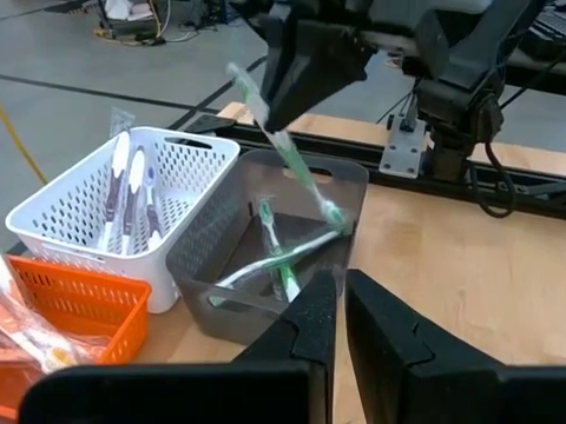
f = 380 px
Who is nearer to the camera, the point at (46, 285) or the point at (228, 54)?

point at (46, 285)

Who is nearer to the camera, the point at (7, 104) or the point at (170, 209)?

point at (170, 209)

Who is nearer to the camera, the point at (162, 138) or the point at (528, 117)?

point at (162, 138)

